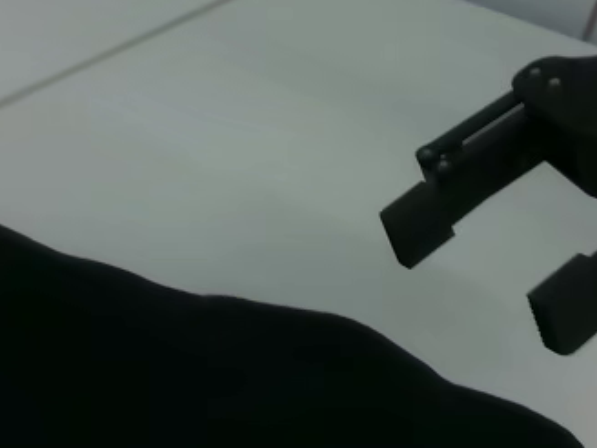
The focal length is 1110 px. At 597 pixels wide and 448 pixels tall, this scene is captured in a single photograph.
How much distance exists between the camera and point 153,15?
67.2 centimetres

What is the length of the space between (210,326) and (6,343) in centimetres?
7.5

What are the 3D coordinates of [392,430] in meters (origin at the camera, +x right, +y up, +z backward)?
(0.031, -0.070, -0.383)

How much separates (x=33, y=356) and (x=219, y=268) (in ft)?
0.34

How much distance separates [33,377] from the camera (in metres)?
0.36

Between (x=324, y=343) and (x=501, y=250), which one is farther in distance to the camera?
(x=501, y=250)

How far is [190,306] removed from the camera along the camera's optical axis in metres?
0.42

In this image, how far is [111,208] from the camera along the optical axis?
0.47 meters

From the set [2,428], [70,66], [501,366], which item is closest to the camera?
[2,428]

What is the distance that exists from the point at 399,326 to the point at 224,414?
0.335 ft

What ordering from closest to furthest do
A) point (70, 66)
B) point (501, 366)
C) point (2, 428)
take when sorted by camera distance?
point (2, 428) → point (501, 366) → point (70, 66)

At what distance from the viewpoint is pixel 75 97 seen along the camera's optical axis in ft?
1.80

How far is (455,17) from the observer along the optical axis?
80.4 cm

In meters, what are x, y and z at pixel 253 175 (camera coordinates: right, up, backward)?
(-0.021, 0.023, -0.526)

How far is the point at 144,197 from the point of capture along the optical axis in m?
0.48

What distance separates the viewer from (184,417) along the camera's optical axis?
1.193 feet

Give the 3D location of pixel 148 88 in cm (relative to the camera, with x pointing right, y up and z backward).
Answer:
(-7.9, 7.2, -58.2)

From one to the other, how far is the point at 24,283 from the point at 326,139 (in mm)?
224

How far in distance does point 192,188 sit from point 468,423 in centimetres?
17.1

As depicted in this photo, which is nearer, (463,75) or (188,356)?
(188,356)

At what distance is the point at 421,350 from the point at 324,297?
0.04 metres

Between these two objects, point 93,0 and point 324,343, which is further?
point 93,0

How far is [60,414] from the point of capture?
351 millimetres
